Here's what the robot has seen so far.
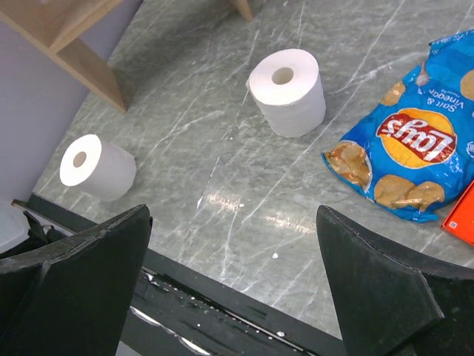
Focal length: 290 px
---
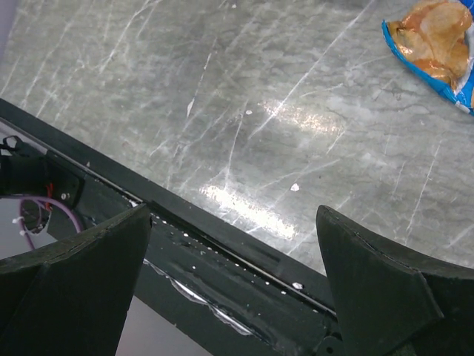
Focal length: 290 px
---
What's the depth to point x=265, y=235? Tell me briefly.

Approximately 33.5 cm.

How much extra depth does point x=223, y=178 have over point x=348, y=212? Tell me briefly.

Around 6.4 cm, I think.

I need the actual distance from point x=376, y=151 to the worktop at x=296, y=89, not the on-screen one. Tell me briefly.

About 11.0 cm, straight-line.

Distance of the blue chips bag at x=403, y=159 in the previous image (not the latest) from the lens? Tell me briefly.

Looks like 42.3 cm.

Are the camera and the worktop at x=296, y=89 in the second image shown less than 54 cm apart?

yes

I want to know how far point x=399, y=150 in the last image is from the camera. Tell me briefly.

28.1 cm or so.

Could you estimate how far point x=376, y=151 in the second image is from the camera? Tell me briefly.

Looks like 29.1 cm.

